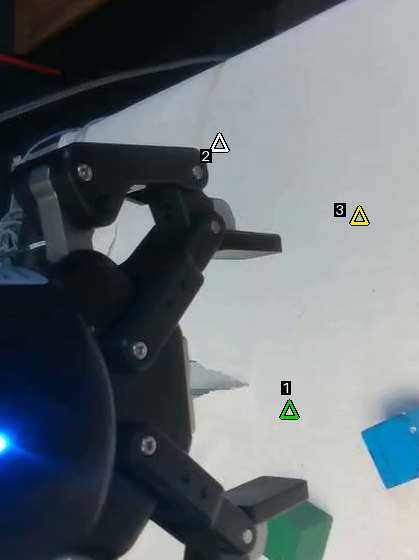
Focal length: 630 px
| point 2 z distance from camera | 73.4 cm |
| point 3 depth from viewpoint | 60.0 cm |
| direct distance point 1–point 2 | 31.2 cm |
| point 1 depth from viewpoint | 65.2 cm |
